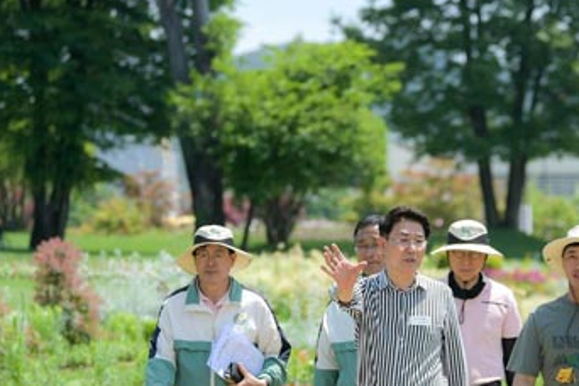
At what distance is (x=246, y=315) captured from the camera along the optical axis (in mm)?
8835

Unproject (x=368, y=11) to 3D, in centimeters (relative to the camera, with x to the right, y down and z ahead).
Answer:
(224, -515, 5273)

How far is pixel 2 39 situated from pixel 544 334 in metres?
35.2

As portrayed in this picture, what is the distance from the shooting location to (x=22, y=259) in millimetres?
32568

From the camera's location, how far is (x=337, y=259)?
847 centimetres

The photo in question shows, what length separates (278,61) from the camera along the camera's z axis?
37.9 metres

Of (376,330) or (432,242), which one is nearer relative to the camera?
(376,330)

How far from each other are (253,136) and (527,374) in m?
28.2

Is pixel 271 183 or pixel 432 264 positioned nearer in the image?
pixel 432 264

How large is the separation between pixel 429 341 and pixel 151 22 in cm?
3542

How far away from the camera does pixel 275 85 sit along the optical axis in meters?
37.0

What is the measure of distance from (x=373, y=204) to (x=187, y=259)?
5481 centimetres

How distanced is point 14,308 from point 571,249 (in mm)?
13366

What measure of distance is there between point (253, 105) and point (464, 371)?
2823 cm

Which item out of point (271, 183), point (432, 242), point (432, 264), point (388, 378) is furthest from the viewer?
point (432, 242)

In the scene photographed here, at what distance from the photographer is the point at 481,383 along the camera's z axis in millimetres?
9016

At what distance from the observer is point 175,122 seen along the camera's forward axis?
3736 centimetres

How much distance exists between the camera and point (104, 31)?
4229cm

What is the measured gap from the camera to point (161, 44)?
43.1 meters

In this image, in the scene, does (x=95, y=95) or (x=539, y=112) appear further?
(x=539, y=112)

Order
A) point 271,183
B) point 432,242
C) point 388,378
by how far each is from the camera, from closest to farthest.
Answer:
point 388,378, point 271,183, point 432,242

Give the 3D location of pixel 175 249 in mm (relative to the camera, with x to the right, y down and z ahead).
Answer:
(-2706, 1347, 44030)

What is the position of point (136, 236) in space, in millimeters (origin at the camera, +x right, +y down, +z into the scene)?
(-4746, 1344, 57685)
